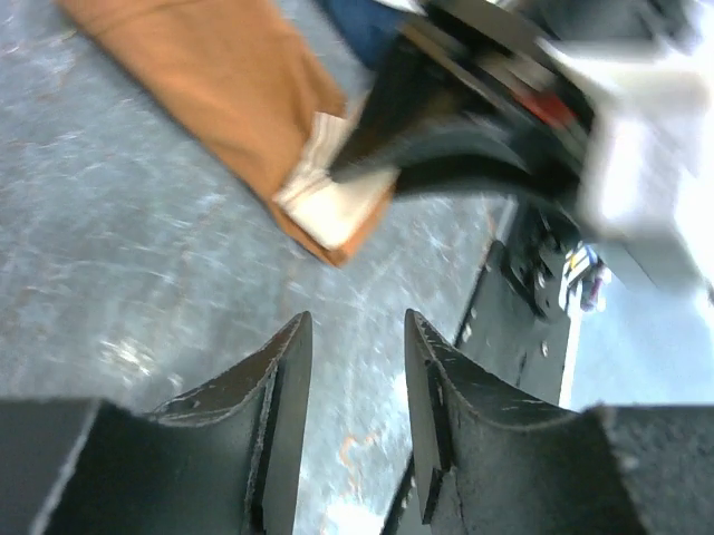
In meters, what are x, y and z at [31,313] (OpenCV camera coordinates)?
(-0.113, 0.015, 0.148)

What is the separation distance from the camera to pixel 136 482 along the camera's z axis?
0.040 meters

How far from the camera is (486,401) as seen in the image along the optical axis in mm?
76

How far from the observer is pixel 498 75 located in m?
0.150

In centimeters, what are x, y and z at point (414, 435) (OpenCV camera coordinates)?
(1.4, 4.5, 11.8)

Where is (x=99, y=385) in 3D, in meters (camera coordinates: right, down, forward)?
(-0.094, 0.041, 0.154)

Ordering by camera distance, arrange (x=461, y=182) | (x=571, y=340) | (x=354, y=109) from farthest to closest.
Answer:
(x=571, y=340) > (x=354, y=109) > (x=461, y=182)

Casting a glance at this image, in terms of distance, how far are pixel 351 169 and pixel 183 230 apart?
0.278 feet

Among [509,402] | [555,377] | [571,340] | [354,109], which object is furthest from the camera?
[571,340]

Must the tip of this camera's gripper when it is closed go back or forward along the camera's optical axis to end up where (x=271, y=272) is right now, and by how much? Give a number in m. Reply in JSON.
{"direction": "forward", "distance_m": 0.064}

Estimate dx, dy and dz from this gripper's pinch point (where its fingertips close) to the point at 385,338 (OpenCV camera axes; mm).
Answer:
(14, 20, 98)

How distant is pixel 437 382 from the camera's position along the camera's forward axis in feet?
0.293

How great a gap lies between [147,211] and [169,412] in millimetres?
137

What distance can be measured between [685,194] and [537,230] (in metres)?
0.291

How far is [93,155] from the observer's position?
17.5cm

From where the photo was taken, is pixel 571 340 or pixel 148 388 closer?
pixel 148 388

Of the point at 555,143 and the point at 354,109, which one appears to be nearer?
the point at 555,143

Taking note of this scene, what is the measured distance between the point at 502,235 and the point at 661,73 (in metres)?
0.261

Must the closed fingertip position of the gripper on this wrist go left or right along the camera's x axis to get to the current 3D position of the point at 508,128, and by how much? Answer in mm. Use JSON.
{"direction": "right", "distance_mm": 50}

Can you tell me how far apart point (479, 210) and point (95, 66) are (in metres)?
0.269

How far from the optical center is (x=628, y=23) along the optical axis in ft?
0.498

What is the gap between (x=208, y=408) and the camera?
0.239 feet

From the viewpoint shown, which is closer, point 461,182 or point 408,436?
point 461,182

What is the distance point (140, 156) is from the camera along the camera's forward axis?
0.187 meters

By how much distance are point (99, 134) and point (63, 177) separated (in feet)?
0.083

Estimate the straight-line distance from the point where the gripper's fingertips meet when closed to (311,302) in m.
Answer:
0.077

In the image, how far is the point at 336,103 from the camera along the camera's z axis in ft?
0.879
